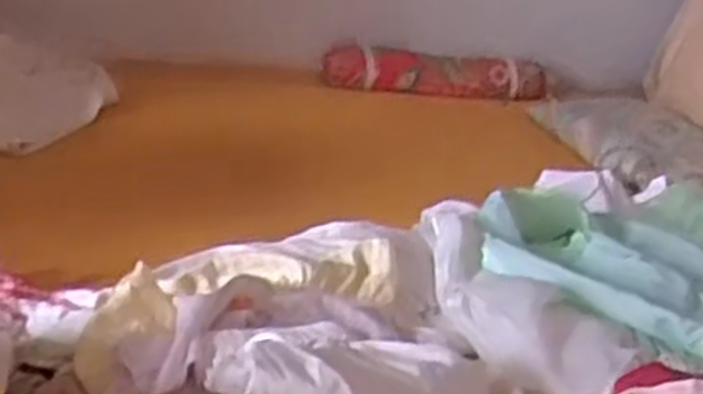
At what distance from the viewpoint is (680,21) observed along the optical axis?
71.28 inches

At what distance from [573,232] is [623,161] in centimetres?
34.8

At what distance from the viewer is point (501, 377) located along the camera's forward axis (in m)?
0.998

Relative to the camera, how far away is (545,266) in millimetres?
1129

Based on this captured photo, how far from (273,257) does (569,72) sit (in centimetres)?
108.4

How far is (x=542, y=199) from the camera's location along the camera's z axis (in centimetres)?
129.0

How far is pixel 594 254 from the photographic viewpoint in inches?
48.59

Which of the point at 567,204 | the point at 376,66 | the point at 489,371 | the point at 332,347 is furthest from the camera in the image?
the point at 376,66

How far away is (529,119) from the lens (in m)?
1.738

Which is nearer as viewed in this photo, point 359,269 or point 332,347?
point 332,347

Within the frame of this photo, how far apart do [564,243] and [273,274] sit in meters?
0.372

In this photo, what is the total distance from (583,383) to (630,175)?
667 mm

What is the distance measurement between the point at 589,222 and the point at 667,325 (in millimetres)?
233

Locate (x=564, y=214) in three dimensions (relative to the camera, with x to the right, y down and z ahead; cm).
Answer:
(26.2, 2.2, 127.5)

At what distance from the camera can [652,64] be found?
1873 mm

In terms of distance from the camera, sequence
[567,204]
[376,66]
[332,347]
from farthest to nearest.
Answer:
[376,66] > [567,204] > [332,347]

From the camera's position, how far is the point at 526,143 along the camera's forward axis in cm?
168.7

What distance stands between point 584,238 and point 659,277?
0.349 ft

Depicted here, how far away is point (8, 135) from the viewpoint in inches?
55.70

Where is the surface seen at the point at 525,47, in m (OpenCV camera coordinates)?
(0.344, -0.295, 2.053)

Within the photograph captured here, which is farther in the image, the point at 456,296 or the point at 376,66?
the point at 376,66

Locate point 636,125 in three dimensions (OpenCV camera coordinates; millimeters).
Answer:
(454, -114, 1640)
